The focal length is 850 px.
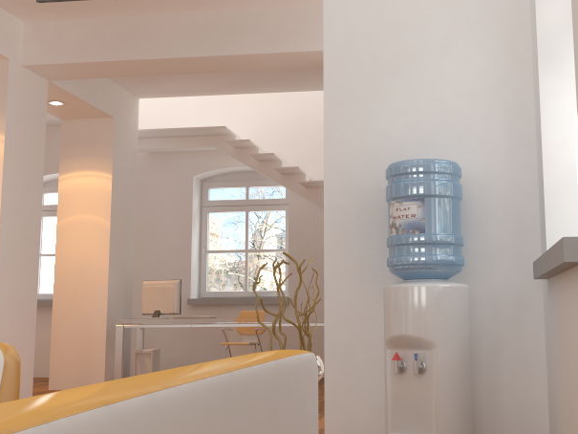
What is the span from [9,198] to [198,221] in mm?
4299

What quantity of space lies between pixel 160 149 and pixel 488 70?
23.3ft

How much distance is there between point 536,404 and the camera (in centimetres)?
416

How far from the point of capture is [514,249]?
4.27 m

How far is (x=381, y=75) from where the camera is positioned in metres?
4.51

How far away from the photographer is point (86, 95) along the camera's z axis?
9.00 m

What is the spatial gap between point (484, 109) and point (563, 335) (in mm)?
1454

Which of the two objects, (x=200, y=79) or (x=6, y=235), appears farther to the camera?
(x=200, y=79)

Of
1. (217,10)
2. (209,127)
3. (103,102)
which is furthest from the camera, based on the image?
(209,127)

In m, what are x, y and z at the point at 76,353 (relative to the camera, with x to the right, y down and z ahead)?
(-2.28, 1.47, 9.46)

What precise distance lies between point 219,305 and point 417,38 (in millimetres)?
7186

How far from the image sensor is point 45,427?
85 centimetres

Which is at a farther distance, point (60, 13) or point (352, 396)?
point (60, 13)

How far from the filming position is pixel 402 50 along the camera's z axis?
4.51 m

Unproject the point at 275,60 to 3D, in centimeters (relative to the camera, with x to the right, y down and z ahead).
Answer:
(-12, -138, 747)

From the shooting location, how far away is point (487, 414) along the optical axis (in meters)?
4.20

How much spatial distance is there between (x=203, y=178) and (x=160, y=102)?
1177mm

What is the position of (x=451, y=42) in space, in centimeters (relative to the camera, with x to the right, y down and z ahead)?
(87, -94, 446)

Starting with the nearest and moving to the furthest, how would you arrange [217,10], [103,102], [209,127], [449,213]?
[449,213] < [217,10] < [103,102] < [209,127]

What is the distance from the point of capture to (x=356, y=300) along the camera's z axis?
441 centimetres

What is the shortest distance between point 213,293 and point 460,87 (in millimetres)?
7582

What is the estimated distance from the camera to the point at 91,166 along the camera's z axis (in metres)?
9.68

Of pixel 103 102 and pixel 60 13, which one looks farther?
pixel 103 102
